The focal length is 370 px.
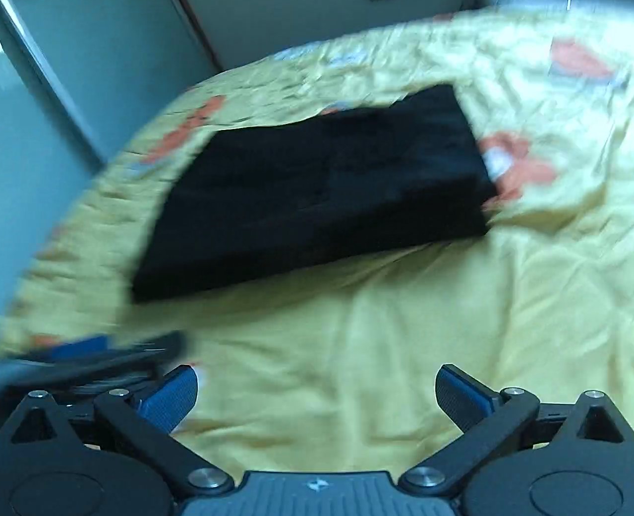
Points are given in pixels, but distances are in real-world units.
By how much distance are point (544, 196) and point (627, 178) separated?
0.272 feet

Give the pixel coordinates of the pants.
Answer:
(322,188)

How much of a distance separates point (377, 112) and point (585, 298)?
0.222m

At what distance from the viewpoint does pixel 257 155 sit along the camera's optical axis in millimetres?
339

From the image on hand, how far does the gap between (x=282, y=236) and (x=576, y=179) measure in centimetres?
21.9

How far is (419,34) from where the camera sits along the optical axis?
565 mm

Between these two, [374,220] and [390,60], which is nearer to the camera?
[374,220]

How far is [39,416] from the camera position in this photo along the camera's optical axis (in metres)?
0.067

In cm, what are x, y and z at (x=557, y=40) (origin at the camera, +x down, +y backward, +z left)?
(-35.6, -42.4, -37.9)

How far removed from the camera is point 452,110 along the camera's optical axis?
26.3cm

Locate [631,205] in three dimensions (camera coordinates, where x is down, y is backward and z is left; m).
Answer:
(-0.042, -0.190, -0.222)

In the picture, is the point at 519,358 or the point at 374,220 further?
the point at 374,220

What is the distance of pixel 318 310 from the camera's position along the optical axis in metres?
0.222

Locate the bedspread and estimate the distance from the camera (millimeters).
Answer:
[520,297], 181 millimeters

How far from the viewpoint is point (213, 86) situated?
0.709 meters

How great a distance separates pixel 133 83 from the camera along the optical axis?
1.045m

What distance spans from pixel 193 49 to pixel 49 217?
0.963m

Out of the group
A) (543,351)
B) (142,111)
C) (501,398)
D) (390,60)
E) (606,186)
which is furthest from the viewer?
(142,111)

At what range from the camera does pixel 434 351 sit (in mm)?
179
